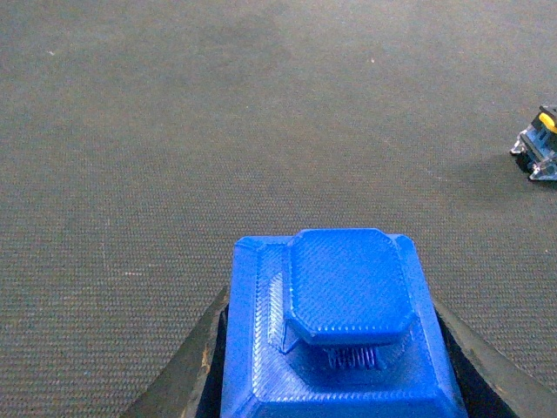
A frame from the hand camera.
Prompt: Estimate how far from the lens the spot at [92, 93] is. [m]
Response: 0.262 m

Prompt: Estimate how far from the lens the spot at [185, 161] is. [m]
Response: 0.216 m

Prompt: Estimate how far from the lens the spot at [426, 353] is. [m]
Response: 0.072 m

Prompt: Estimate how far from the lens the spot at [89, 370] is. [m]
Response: 0.134 m

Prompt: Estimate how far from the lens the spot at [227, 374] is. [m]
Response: 0.066 m

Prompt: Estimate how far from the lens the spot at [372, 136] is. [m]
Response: 0.244 m

